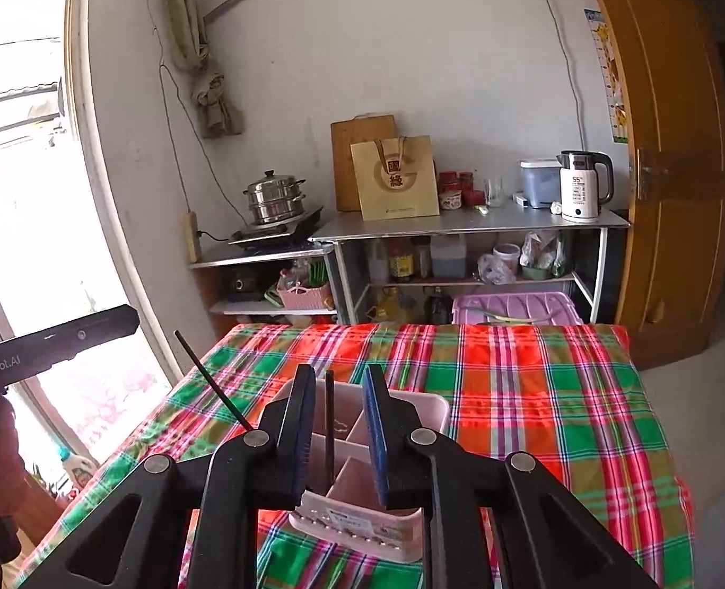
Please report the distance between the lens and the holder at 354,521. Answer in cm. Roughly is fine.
About 21 centimeters

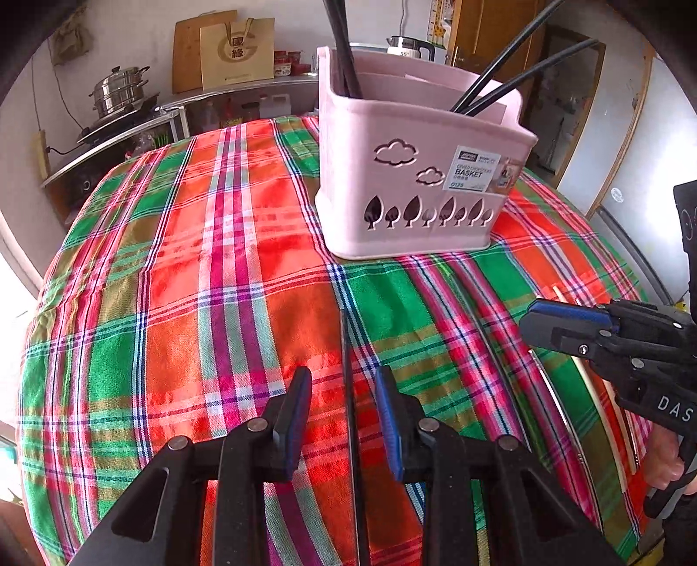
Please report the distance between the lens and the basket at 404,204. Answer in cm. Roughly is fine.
About 16 centimeters

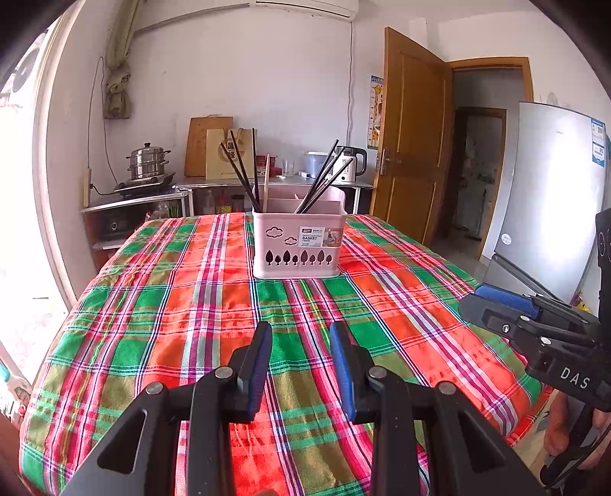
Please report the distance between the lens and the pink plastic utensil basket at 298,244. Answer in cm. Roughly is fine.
About 37 centimeters

